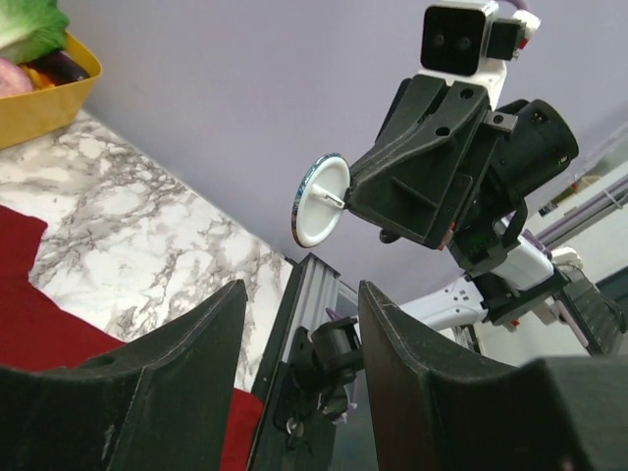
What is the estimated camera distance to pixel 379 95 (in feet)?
2.250

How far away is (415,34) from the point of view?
2.052ft

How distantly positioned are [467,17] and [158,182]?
62.4 cm

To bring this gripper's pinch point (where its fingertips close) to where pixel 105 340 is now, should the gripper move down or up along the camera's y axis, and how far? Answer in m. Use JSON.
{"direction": "down", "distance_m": 0.108}

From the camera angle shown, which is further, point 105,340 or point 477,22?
point 105,340

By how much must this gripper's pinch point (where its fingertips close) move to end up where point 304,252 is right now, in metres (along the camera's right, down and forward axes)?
(-0.021, 0.010, 0.739)

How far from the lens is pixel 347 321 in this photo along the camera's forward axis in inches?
22.80

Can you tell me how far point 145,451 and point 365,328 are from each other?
0.070 m

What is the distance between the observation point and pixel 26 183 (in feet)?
1.778

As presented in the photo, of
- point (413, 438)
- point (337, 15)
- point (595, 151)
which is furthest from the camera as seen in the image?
point (595, 151)

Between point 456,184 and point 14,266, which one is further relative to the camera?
point 14,266

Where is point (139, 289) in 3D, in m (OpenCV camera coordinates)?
(-0.258, 0.073, 0.558)

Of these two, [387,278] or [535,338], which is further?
[535,338]

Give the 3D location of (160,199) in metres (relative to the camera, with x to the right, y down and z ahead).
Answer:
(-0.284, -0.074, 0.697)

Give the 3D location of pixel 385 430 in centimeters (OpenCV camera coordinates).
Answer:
(1.5, 4.2, 8.3)

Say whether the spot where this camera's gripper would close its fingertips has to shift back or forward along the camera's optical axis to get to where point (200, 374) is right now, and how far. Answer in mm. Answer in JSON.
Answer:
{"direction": "back", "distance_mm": 63}

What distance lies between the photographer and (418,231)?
0.236 metres

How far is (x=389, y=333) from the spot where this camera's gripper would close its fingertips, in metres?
0.062

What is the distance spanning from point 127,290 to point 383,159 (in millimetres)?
473

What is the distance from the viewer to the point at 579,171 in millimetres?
719

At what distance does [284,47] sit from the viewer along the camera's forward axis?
0.662 metres

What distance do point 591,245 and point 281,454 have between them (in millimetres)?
2640

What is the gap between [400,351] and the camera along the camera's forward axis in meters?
0.080

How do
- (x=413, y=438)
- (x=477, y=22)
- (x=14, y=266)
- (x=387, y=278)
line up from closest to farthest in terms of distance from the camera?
(x=413, y=438), (x=477, y=22), (x=14, y=266), (x=387, y=278)

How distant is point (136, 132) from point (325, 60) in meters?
0.407

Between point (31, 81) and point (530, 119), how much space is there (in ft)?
2.031

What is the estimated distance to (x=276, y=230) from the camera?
0.863m
